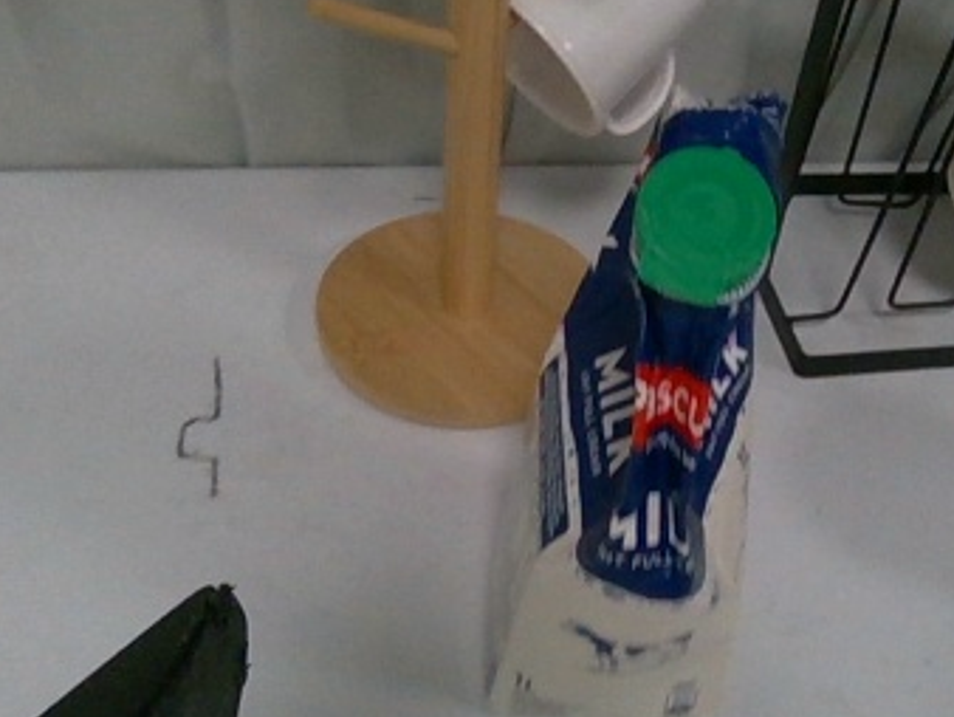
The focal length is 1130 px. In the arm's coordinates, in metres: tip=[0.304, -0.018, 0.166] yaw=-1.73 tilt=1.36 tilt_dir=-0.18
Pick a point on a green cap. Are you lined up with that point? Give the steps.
Green cap: at (707, 218)
Going straight down, the gripper lands: below the image
Error right in the image ≈ 0.023 m
Error up in the image ≈ 0.132 m
Image right, in the arm's axes = (cos(yaw), sin(yaw)) = (cos(-1.73), sin(-1.73)) = (-0.159, -0.987)
Image up, in the arm's axes = (-sin(yaw), cos(yaw)) = (0.987, -0.159)
Move = error right × image right + error up × image up = 0.023 × (-0.159, -0.987) + 0.132 × (0.987, -0.159) = (0.127, -0.044) m
Target = tip + move = (0.304, -0.018) + (0.127, -0.044) = (0.431, -0.062) m
Distance to move = √(0.127² + (-0.044)²) = 0.134 m
Lined up (within 0.02 m)? 0.134 ≥ 0.02, so no
